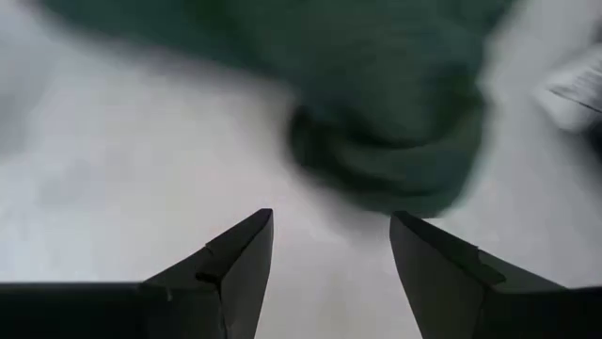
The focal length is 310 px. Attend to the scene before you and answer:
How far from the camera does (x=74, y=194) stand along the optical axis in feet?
0.598

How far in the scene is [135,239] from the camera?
0.553ft

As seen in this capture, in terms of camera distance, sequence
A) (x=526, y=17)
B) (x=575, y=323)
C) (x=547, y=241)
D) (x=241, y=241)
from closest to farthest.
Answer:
(x=575, y=323)
(x=241, y=241)
(x=547, y=241)
(x=526, y=17)

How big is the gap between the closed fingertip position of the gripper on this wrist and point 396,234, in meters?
0.023

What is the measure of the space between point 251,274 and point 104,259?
13.1cm

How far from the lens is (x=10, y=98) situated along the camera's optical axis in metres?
0.215

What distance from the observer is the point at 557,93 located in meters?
0.182

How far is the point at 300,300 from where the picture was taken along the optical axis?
15.1cm

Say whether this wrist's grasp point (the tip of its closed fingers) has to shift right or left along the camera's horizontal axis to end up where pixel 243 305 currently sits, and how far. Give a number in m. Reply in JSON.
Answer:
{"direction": "left", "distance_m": 0.025}

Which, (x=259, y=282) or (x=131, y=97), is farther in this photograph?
(x=131, y=97)

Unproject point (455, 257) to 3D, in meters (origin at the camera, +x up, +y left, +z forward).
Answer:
(-0.020, -0.035, 0.070)

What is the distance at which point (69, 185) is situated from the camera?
0.606 ft

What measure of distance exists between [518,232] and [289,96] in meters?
0.152

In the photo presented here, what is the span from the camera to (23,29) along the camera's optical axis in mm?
240

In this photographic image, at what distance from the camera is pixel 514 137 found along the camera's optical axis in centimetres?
17.5

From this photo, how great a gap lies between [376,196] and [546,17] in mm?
177

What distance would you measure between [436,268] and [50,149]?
235mm

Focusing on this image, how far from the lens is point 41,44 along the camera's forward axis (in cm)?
23.2

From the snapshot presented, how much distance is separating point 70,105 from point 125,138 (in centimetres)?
5.5

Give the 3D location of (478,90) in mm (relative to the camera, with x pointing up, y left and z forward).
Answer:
(50, -111, 190)

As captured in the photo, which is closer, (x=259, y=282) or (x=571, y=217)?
(x=259, y=282)

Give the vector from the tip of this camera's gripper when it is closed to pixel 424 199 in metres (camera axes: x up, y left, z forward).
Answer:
(0.003, -0.058, 0.062)

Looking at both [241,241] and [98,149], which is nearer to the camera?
[241,241]

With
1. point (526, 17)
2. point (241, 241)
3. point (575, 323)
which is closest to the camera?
point (575, 323)

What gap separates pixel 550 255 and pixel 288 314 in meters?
0.133

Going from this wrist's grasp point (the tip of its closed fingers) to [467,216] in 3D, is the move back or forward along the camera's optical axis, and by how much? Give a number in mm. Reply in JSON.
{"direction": "forward", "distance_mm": 53}

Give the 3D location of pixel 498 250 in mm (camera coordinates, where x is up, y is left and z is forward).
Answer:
(-40, -99, 153)
